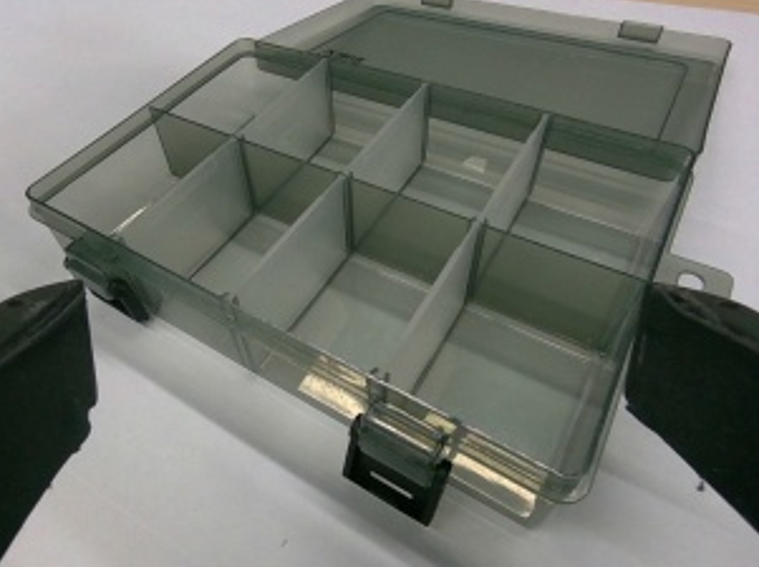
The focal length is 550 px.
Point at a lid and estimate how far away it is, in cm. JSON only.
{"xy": [624, 74], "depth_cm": 28.0}
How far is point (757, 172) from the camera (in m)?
0.23
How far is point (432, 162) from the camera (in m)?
0.25
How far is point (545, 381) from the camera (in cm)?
17.5
